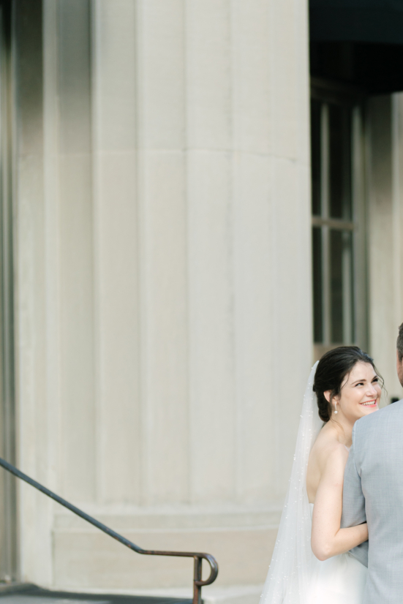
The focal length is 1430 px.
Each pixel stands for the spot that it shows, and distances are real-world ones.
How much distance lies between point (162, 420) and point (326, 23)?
330 centimetres

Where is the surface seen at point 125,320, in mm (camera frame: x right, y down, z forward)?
(-469, 117, 8860)

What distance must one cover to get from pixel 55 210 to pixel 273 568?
4.43m

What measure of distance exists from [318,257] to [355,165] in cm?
98

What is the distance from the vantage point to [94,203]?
8.95 m

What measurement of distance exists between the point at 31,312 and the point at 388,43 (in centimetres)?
339

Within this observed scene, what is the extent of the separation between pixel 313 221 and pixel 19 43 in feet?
11.6

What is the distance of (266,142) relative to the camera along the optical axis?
9223 millimetres

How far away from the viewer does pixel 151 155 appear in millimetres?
8899

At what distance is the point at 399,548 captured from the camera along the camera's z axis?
4593 mm

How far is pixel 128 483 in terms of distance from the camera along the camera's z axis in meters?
8.81

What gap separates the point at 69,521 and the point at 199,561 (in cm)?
299

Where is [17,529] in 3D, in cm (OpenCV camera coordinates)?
(-116, 143, 893)

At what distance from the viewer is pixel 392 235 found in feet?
40.7

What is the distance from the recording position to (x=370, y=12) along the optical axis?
34.0 ft

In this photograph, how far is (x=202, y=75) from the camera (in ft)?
29.6

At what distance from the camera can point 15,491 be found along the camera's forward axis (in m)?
8.94

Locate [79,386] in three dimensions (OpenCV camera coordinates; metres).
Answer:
(-0.76, 0.53, 8.96)
